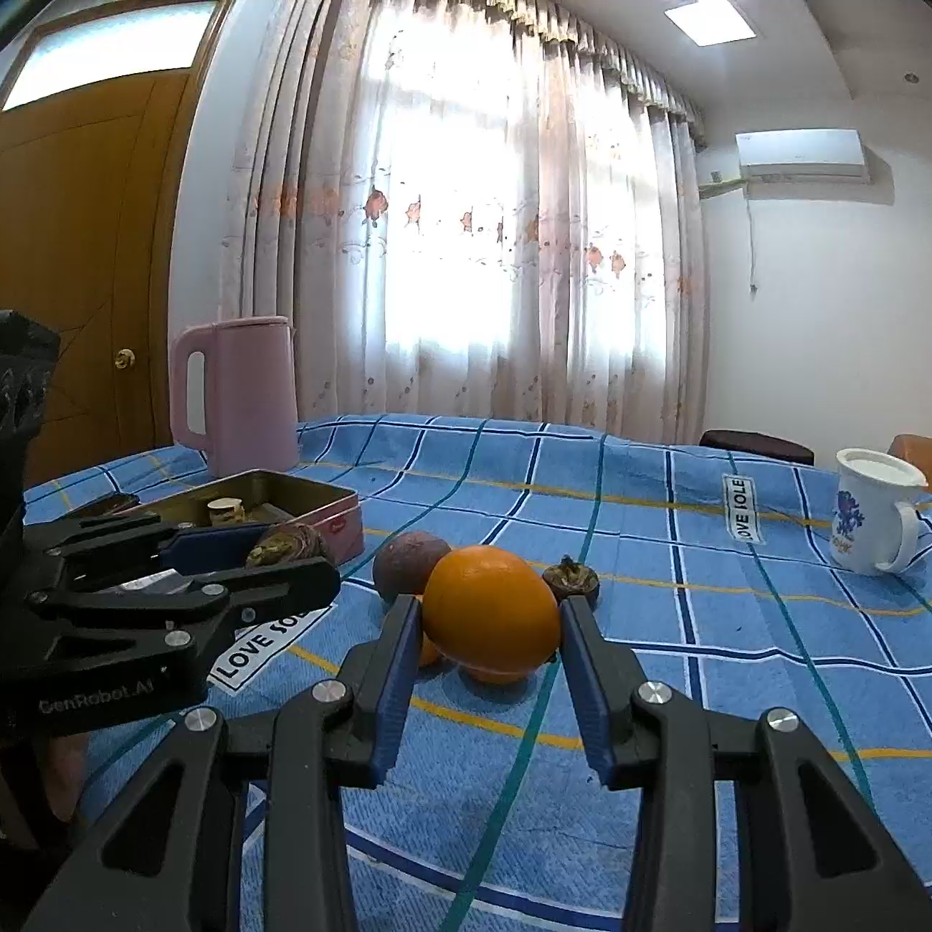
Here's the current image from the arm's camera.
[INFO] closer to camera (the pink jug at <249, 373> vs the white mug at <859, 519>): white mug
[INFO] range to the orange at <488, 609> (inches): 4
